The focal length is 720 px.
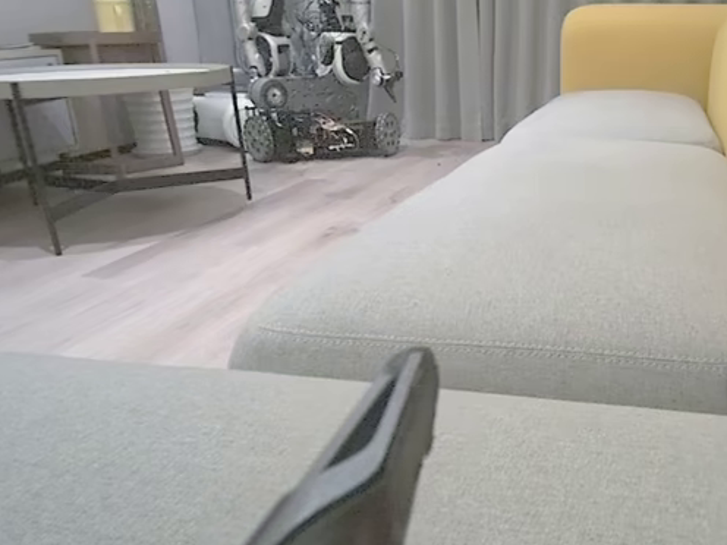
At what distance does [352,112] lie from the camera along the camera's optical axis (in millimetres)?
3570

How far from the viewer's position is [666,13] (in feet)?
8.532

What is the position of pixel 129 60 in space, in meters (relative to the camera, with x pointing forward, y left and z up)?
(3.289, 0.893, 0.840)

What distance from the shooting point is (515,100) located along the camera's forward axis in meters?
3.764

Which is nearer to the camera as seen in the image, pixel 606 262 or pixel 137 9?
pixel 606 262

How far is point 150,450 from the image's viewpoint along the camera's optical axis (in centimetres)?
44.9

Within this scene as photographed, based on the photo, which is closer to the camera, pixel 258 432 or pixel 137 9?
pixel 258 432

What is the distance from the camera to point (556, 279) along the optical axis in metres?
0.710

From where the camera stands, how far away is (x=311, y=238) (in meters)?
2.255

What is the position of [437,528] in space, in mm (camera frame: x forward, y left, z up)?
(336, -33, -119)

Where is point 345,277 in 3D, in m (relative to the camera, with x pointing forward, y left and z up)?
(0.786, 0.016, -0.006)

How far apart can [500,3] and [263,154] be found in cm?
138.6

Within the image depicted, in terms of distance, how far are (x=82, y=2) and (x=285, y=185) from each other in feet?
4.046

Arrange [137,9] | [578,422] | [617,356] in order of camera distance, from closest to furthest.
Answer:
[578,422] → [617,356] → [137,9]

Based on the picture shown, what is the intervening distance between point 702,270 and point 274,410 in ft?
1.577

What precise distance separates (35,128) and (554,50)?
2.252m

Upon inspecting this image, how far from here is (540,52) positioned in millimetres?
3647

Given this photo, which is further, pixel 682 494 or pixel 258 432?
pixel 258 432

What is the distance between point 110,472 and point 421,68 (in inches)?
145.69

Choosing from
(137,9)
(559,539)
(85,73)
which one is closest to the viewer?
(559,539)

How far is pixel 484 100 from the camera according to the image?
3830 millimetres

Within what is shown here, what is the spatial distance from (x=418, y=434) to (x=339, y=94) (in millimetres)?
3562

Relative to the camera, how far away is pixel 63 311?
1822 millimetres
